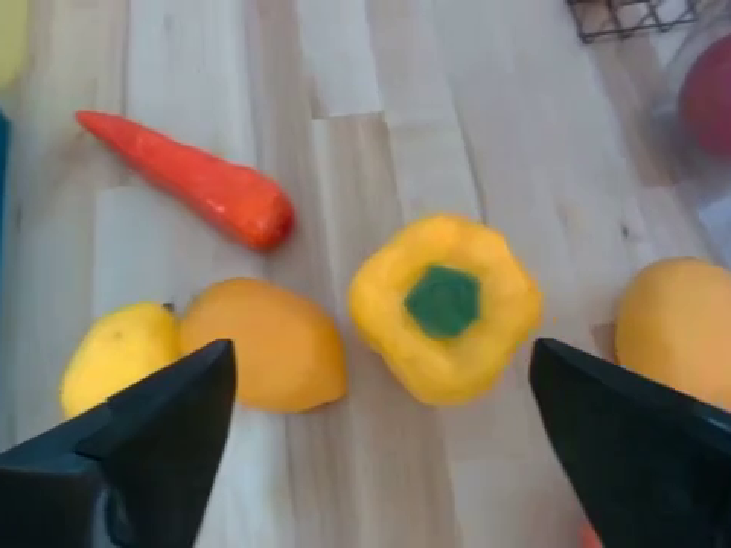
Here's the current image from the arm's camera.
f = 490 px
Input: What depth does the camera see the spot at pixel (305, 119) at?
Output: 297 mm
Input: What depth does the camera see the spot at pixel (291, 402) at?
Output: 208 mm
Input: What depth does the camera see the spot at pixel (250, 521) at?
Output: 229 mm
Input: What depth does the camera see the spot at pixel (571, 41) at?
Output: 320 mm
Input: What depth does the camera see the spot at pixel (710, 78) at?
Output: 257 mm
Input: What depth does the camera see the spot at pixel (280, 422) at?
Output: 243 mm
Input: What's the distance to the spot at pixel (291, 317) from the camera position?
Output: 211 mm
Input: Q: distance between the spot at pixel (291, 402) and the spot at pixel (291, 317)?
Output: 36 mm
